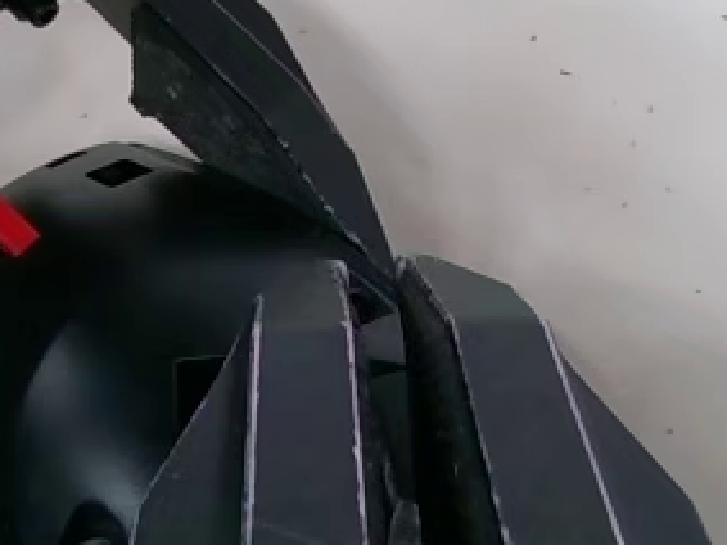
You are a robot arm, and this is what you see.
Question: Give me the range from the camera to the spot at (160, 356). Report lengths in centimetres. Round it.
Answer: About 11 centimetres.

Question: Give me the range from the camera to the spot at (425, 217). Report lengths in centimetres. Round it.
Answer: About 16 centimetres.

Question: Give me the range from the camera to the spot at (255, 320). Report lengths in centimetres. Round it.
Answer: About 8 centimetres.

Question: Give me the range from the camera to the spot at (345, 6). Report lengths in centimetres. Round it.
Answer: About 19 centimetres.

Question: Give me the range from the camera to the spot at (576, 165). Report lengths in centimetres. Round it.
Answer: About 16 centimetres.

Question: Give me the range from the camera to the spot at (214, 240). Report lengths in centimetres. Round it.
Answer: About 12 centimetres.

